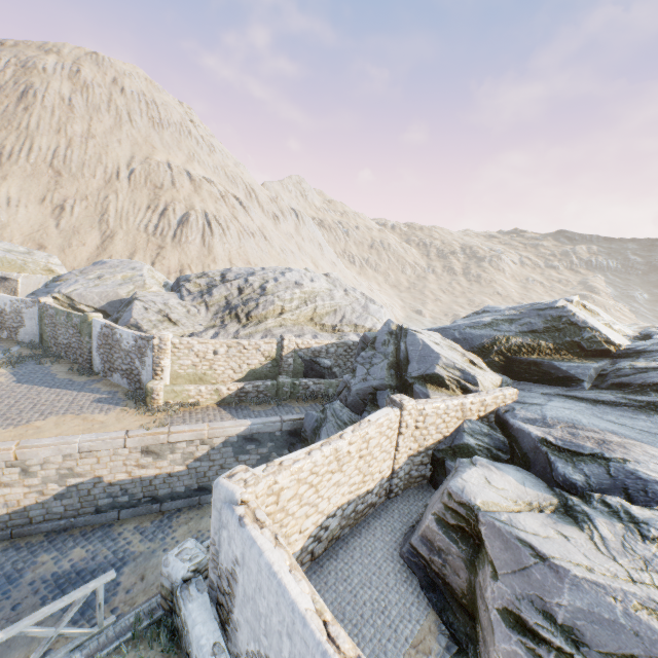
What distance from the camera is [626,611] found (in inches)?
171

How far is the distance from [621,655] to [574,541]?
6.08ft

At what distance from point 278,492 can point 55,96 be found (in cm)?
8287

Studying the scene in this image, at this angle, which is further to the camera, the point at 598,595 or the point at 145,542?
the point at 145,542

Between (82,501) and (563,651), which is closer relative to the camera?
(563,651)

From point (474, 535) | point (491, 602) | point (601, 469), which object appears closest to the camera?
point (491, 602)

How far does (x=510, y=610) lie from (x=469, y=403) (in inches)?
292

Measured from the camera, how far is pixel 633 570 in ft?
16.3

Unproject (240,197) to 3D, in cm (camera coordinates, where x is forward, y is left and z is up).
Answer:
(6712, 1814, 2675)

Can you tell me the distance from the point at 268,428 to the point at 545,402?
36.8 feet

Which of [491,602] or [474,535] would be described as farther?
[474,535]

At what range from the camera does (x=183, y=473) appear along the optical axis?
44.0 ft

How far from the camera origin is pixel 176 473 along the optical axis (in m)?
13.3

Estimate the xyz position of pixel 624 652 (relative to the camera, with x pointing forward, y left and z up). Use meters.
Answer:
(4.14, -3.72, -4.07)

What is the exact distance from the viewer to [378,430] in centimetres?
917

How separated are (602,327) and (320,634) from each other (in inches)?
736

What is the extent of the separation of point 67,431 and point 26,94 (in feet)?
242

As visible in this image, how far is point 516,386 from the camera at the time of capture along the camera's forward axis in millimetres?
15148

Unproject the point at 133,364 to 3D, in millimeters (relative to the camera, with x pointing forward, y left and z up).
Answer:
(16109, 9590, -1737)

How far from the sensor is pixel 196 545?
21.9 ft

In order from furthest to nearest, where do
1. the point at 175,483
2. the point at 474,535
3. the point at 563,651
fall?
the point at 175,483 > the point at 474,535 > the point at 563,651

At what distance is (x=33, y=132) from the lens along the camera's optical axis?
169 feet

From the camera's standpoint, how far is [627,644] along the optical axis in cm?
416
